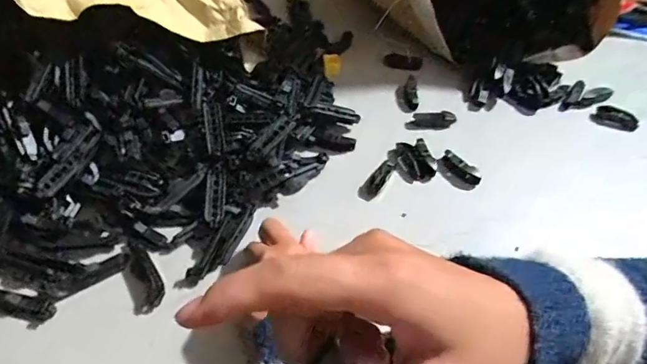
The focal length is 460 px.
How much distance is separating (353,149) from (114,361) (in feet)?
1.067

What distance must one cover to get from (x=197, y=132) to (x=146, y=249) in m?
0.141

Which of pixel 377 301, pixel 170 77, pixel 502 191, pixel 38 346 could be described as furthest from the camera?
pixel 502 191

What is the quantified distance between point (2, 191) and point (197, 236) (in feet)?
0.629

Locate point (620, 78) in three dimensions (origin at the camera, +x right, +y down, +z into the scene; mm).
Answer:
(405, -141, 634)

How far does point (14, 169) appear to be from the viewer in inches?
17.98

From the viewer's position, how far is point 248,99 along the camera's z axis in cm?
53.4

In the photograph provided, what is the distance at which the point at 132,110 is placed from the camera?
510 millimetres

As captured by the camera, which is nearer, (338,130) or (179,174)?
(179,174)

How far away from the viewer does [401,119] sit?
58.1 cm

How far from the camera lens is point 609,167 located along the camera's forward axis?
0.588 meters

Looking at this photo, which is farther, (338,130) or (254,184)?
(338,130)

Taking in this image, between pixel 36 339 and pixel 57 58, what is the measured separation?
0.896 ft

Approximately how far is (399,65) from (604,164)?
297 millimetres

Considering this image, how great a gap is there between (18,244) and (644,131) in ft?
2.366

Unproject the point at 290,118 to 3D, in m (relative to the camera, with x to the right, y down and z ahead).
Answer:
(-0.037, -0.071, 0.519)

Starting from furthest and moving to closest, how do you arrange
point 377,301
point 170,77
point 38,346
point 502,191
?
point 502,191, point 170,77, point 38,346, point 377,301

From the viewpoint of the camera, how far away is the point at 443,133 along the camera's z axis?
23.07 inches

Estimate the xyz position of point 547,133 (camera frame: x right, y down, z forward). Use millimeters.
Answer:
(290, -63, 602)

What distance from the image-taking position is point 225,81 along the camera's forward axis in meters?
0.561

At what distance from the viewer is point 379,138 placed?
567 millimetres

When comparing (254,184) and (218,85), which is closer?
(254,184)

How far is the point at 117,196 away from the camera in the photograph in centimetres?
46.0
